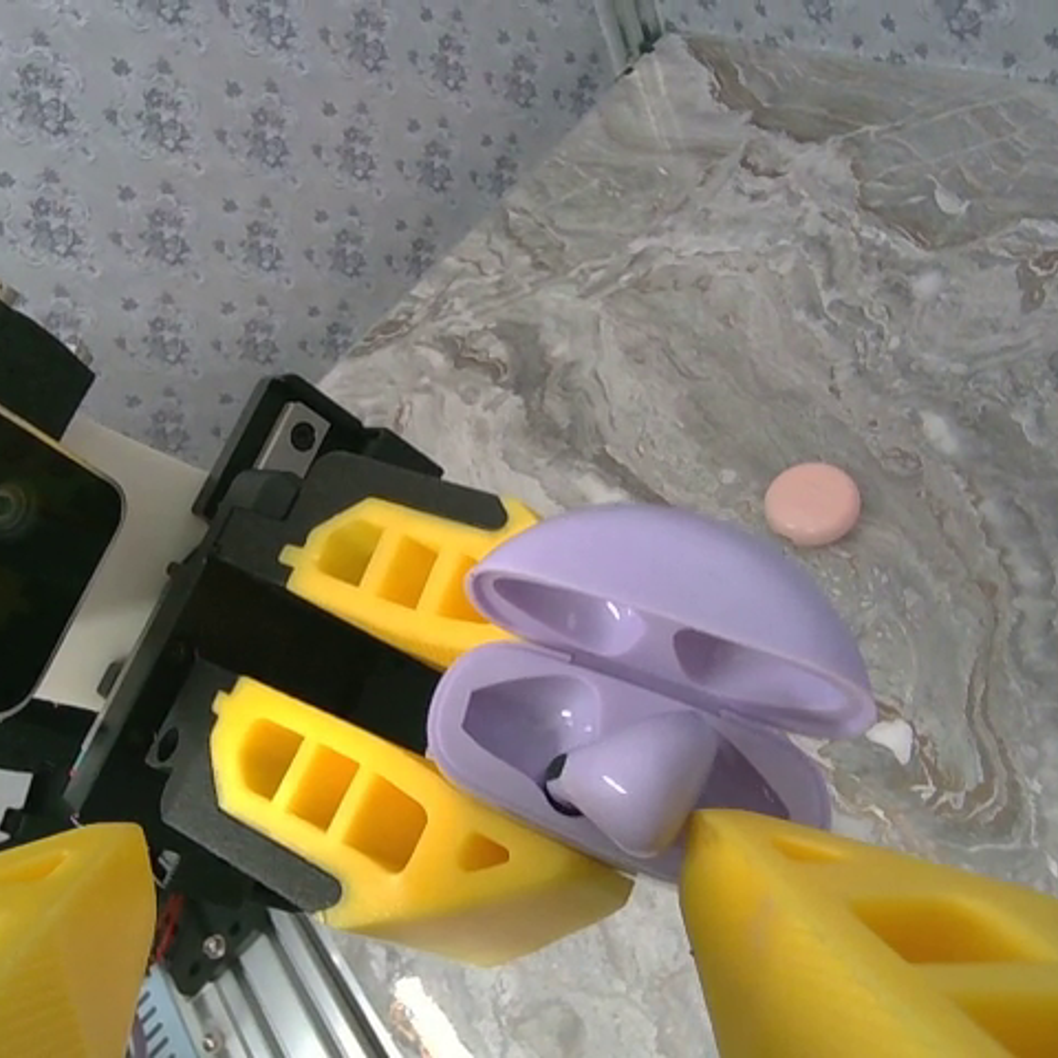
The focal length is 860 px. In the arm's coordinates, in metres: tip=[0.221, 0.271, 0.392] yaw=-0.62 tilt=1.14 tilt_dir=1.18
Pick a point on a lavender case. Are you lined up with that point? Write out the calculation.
Lavender case: pixel (679, 649)
Going straight down, the gripper lands at: (493, 899)
Offset right in the image ≈ 0.031 m
Offset up in the image ≈ 0.020 m
Image right, in the arm's axes = (cos(yaw), sin(yaw)) = (cos(-0.62), sin(-0.62)) = (0.814, -0.581)
Image up, in the arm's axes = (-sin(yaw), cos(yaw)) = (0.581, 0.814)
Move = offset right × image right + offset up × image up = 0.031 × (0.814, -0.581) + 0.020 × (0.581, 0.814) = (0.037, -0.002) m
Goal = tip + move = (0.221, 0.271) + (0.037, -0.002) = (0.258, 0.269) m
Length of the move = √(0.037² + (-0.002)²) = 0.037 m
Lined up (within 0.02 m)? 0.037 ≥ 0.02, so no
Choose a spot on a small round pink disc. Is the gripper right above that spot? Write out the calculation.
Small round pink disc: pixel (812, 501)
Going straight down, the gripper lands at: (493, 899)
Offset right in the image ≈ 0.077 m
Offset up in the image ≈ 0.266 m
Image right, in the arm's axes = (cos(yaw), sin(yaw)) = (cos(-0.62), sin(-0.62)) = (0.814, -0.581)
Image up, in the arm's axes = (-sin(yaw), cos(yaw)) = (0.581, 0.814)
Move = offset right × image right + offset up × image up = 0.077 × (0.814, -0.581) + 0.266 × (0.581, 0.814) = (0.217, 0.172) m
Goal = tip + move = (0.221, 0.271) + (0.217, 0.172) = (0.438, 0.443) m
Length of the move = √(0.217² + 0.172²) = 0.277 m
Lined up (within 0.02 m)? 0.277 ≥ 0.02, so no
